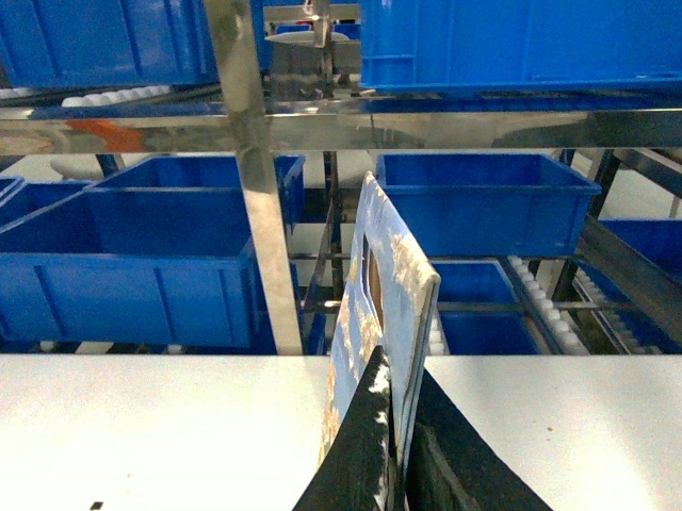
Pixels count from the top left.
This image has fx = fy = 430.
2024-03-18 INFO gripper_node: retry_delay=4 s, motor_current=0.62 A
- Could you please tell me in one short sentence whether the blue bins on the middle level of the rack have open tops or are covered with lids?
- The blue bins on the middle level have open tops.
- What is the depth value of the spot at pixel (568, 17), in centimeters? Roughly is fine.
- approx. 36 centimetres
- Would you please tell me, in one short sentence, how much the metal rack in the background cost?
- I'm afraid the photo can't show what the rack cost, so I can't tell.
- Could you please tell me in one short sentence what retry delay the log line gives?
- The retry delay given in the log line is 4 s.
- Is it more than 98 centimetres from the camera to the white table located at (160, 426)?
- no
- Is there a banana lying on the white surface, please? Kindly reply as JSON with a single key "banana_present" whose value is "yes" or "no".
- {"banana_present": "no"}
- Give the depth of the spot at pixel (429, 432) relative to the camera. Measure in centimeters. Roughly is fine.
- approx. 7 centimetres
